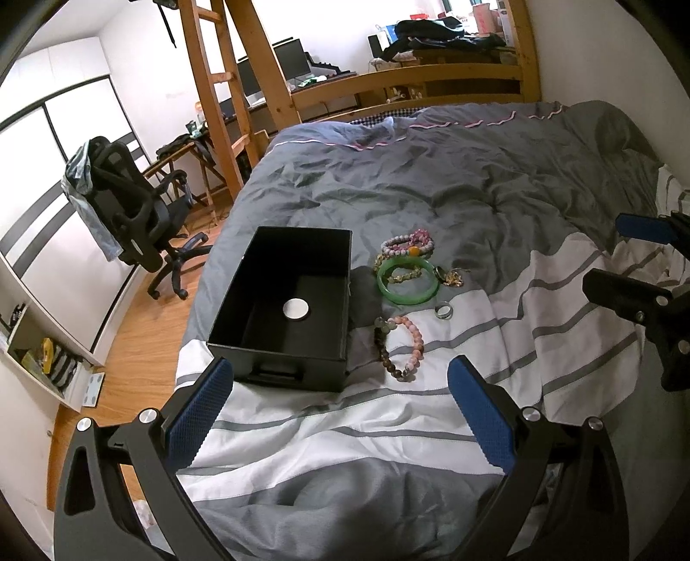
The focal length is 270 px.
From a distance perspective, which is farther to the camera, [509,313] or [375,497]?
[509,313]

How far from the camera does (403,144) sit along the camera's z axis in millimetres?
528

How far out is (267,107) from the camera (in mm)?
1630

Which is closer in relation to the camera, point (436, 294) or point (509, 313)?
point (509, 313)

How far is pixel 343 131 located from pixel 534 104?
2.249 ft

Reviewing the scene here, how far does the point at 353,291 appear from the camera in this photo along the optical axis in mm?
329

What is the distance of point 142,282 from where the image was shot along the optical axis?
5.730ft

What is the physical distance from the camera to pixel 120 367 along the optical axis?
1.153m

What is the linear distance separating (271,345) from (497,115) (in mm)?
835

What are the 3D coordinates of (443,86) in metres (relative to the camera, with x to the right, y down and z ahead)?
(0.423, -0.843, 0.823)

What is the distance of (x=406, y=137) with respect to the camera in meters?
0.571

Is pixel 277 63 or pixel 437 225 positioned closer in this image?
pixel 437 225

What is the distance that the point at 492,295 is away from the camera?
275 mm

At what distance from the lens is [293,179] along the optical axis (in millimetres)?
481

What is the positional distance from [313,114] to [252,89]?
55.0 centimetres

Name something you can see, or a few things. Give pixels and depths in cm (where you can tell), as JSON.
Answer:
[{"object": "black rectangular box", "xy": [285, 302], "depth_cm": 31.7}, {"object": "smooth green bangle", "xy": [408, 281]}, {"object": "plain metal ring", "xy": [443, 311]}]

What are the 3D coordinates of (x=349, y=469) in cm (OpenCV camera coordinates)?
(0.5, 12.5, 15.2)

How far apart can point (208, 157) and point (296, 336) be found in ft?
6.100
